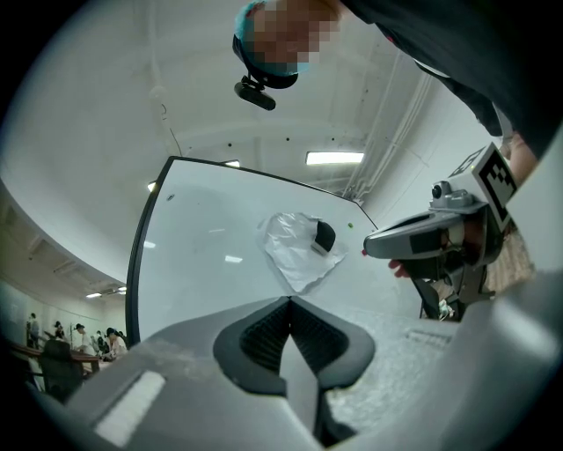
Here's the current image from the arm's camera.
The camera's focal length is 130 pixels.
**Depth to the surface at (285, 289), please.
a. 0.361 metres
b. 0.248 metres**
b. 0.248 metres

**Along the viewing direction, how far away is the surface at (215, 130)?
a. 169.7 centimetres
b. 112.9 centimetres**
a. 169.7 centimetres

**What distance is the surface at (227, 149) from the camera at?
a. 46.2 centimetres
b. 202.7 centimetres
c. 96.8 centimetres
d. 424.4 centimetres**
b. 202.7 centimetres

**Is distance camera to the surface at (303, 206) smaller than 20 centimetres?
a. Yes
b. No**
b. No

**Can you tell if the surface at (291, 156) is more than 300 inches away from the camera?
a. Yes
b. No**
b. No

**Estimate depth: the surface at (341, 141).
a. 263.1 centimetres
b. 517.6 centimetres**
a. 263.1 centimetres

